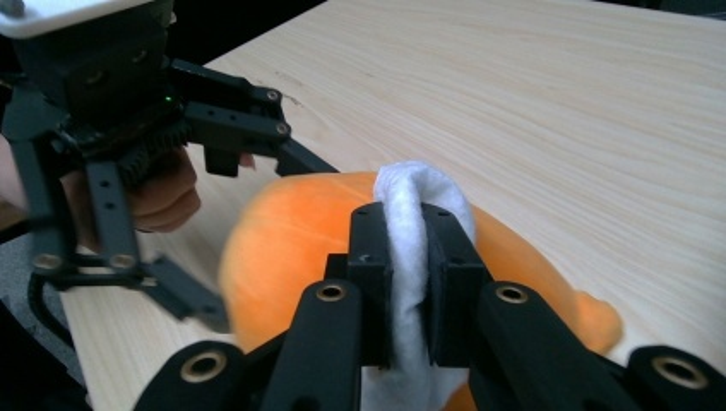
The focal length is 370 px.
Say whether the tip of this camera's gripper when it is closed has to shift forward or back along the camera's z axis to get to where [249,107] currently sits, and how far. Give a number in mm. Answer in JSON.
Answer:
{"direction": "forward", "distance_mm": 84}

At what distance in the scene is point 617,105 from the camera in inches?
12.14

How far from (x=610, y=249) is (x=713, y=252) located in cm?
5.2

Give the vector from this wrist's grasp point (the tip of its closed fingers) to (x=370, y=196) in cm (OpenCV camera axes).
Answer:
(-0.6, -1.0, 1.3)

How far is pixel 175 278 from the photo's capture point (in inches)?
5.42

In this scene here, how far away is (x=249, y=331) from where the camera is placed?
0.105m

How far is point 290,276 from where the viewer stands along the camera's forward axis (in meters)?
0.103

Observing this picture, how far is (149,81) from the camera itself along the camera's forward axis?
0.169m

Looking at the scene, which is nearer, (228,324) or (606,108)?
(228,324)

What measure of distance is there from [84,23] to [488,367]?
0.174 meters

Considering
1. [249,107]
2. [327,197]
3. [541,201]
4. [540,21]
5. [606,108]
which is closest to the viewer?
[327,197]

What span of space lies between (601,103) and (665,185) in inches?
3.84

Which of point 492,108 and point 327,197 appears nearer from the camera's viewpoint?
point 327,197

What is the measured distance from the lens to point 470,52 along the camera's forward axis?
1.332 ft

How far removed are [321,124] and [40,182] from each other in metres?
0.252

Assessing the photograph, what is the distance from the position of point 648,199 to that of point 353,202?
226 millimetres

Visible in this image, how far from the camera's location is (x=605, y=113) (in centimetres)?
30.4

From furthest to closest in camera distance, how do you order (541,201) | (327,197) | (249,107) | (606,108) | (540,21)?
(540,21), (606,108), (541,201), (249,107), (327,197)

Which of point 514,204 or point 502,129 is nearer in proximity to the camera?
point 514,204

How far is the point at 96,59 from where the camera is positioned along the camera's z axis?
13.9 cm

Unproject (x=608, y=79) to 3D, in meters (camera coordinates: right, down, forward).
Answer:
(0.222, -0.113, 0.333)

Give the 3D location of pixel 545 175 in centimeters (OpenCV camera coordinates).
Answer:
(13.4, -2.2, 27.2)

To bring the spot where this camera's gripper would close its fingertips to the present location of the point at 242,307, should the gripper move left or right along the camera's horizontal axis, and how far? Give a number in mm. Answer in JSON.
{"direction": "left", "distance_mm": 43}

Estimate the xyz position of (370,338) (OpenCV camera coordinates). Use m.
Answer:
(0.002, 0.027, 0.076)

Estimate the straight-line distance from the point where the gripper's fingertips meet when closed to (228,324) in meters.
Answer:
0.068

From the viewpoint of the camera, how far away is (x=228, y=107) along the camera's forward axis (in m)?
0.195
